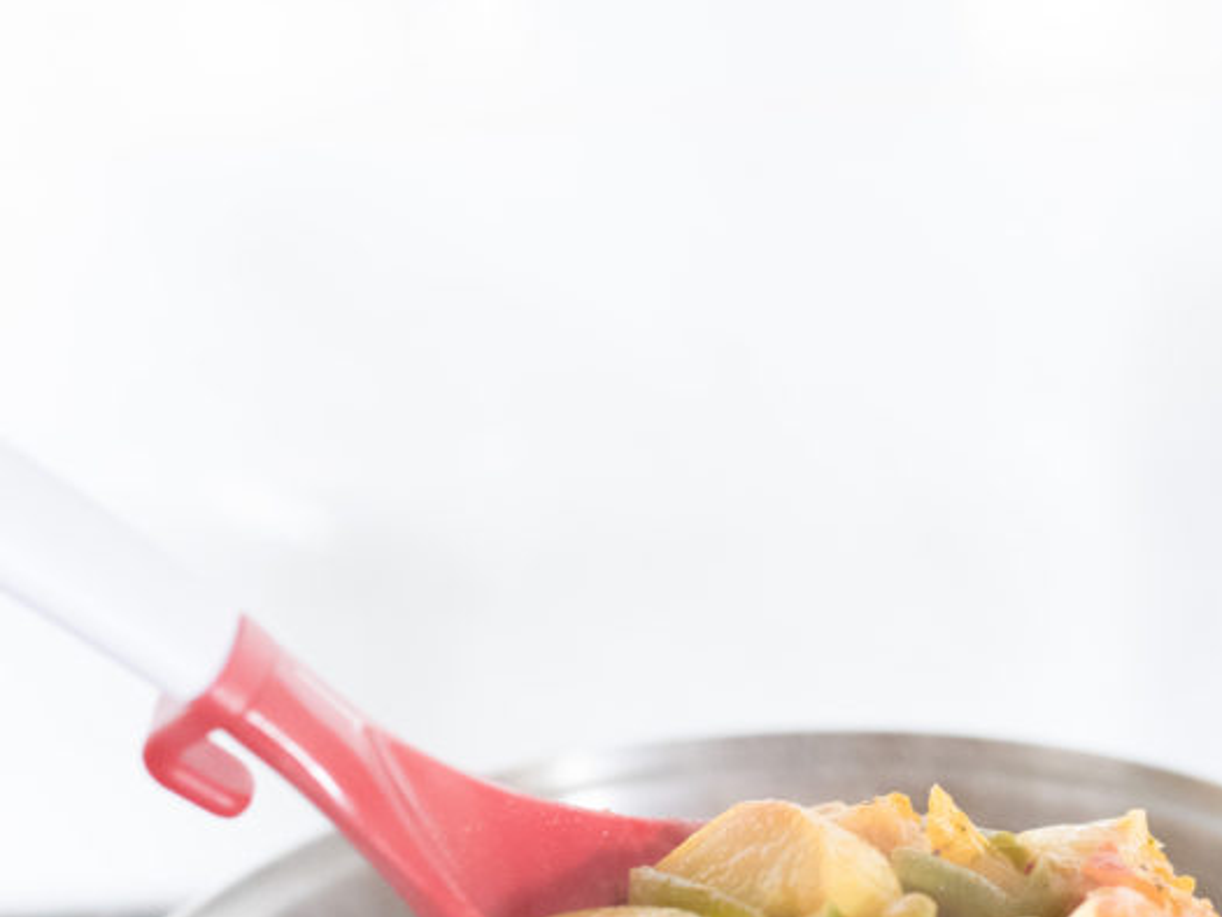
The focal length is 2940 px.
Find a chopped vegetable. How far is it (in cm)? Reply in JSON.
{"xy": [787, 864], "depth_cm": 47.7}
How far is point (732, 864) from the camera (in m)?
0.486
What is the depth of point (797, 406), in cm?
69.2
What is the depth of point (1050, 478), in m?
0.700
